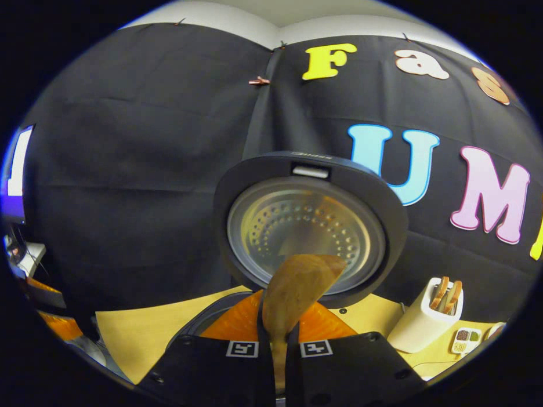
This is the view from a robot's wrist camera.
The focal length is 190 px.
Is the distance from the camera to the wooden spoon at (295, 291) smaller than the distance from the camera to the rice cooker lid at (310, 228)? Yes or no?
Yes.

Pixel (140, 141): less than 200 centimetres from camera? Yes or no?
Yes.

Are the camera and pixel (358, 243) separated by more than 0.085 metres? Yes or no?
Yes.

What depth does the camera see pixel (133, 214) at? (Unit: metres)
Maybe 0.71 metres.

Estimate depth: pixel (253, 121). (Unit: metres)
Roughly 0.83 metres.

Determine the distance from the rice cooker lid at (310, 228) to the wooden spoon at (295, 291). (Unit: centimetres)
That's roughly 12 centimetres.

